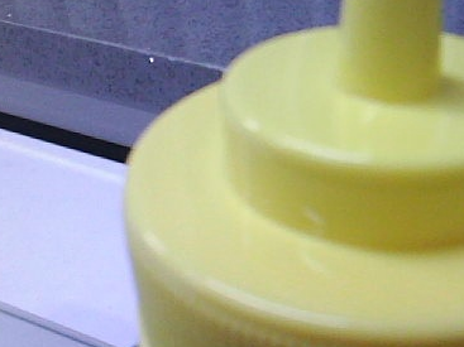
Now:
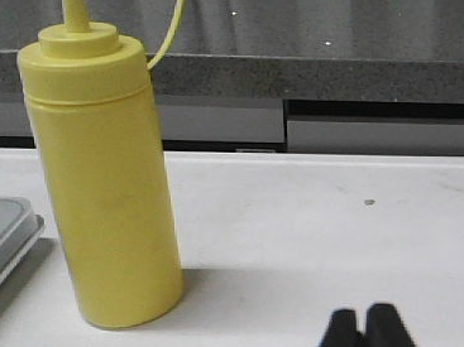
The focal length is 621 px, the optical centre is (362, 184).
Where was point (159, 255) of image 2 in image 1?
out of view
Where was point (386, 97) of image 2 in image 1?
out of view
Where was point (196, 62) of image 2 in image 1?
out of view
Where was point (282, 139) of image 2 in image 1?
out of view
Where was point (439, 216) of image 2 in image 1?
out of view
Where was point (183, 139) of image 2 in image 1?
hidden
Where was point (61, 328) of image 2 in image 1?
out of view
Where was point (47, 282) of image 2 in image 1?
out of view
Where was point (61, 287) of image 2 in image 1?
out of view
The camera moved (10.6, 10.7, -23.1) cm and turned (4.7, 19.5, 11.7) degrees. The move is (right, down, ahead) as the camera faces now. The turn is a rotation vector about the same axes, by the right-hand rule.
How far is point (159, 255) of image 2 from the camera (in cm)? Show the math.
Same point in image 1: out of view, so can't triangulate
Depth: about 36.4 cm
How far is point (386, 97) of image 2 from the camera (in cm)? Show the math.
Same point in image 1: out of view, so can't triangulate
Depth: about 55.6 cm
